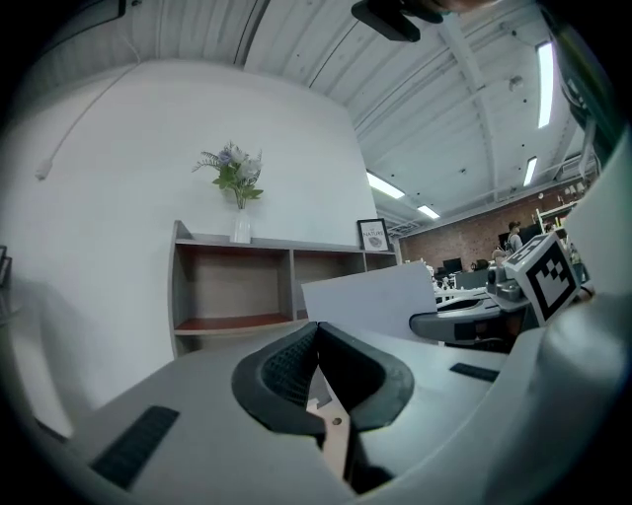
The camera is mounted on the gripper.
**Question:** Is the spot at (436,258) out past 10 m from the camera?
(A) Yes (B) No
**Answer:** B

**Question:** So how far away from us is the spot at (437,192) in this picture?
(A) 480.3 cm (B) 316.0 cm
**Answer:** B

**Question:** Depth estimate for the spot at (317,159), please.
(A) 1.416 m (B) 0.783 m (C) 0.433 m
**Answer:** B

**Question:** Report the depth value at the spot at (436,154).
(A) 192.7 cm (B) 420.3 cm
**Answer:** A

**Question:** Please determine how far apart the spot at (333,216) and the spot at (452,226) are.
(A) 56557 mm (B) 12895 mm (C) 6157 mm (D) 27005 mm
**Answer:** C

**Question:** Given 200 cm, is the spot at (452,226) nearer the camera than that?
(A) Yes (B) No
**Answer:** B

